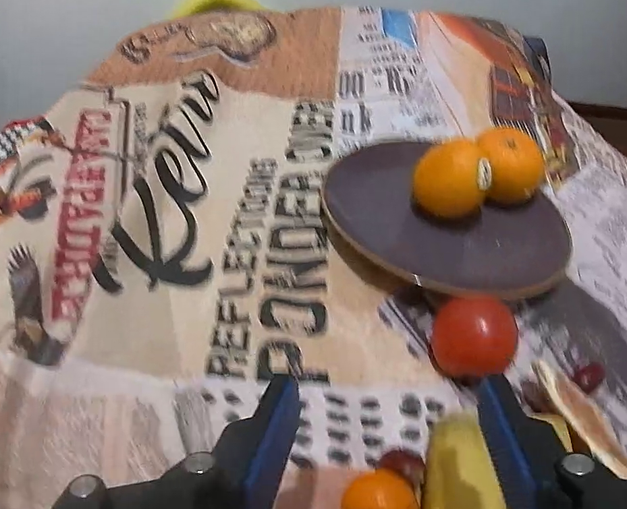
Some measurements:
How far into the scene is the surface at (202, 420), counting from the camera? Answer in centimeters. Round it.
about 20 cm
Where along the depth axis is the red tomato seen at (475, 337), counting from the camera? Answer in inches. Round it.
about 8 in
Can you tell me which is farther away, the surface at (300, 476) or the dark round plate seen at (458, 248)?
the dark round plate seen at (458, 248)
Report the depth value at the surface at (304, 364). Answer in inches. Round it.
about 9 in
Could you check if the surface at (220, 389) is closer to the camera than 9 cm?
no
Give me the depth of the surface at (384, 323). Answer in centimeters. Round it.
about 24 cm
